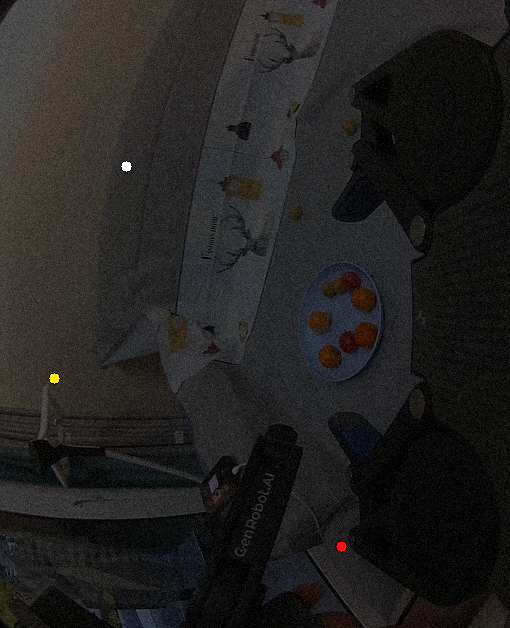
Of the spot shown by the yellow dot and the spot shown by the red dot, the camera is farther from the spot shown by the yellow dot.
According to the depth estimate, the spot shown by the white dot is six hundred fifty-six millimetres from the camera.
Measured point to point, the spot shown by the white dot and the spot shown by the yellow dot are eight hundred thirty millimetres apart.
